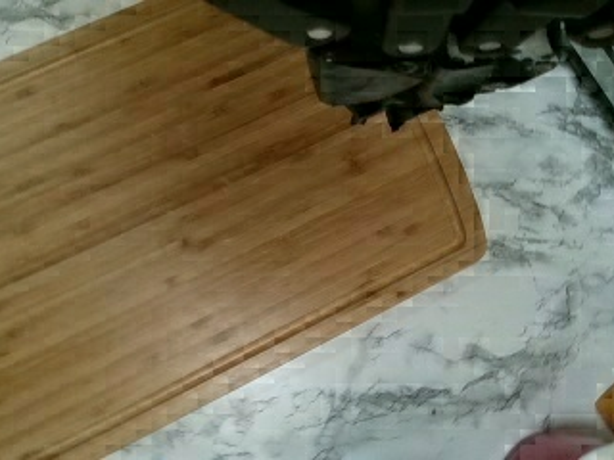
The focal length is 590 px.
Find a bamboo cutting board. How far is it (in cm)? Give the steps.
Position in the image: (141, 225)
Edge pixels: (81, 30), (234, 386)
Apparent size = √((234 - 81)² + (386 - 30)²) = 387 px
Real size ≈ 29.2 cm
Depth = focal length · real size / apparent size = 590 · 29.2 / 387 = 44.5 cm
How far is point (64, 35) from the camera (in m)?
0.456
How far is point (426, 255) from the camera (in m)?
0.446
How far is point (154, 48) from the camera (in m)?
0.456
